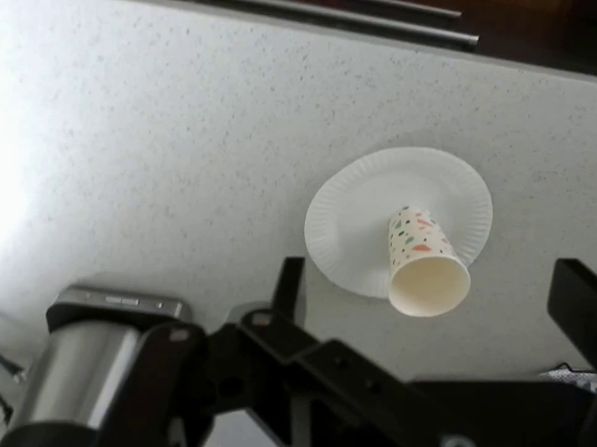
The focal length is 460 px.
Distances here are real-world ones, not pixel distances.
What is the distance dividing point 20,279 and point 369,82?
48.1 centimetres

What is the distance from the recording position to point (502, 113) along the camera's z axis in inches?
17.32

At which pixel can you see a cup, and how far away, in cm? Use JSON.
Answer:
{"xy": [420, 248], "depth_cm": 41.3}

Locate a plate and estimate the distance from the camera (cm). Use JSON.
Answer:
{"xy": [359, 229], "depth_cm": 51.2}

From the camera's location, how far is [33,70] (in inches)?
17.46

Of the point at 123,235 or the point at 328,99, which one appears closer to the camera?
the point at 328,99

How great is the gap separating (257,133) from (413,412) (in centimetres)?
41.6

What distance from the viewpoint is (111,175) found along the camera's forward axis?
502 mm

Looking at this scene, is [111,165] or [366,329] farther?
[366,329]

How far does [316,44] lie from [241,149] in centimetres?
13.1

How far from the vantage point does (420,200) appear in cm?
49.3

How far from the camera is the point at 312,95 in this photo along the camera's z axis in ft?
1.450

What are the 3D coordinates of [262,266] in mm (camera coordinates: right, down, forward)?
(-43, 52, 564)

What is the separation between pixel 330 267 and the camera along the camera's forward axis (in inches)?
20.93

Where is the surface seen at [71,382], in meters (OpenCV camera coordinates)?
(-0.259, 0.183, 0.551)

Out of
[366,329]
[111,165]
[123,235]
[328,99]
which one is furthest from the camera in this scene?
[366,329]

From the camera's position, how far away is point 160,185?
0.507 m

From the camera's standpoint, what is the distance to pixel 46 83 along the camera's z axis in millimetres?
450

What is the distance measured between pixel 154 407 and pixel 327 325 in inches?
21.10
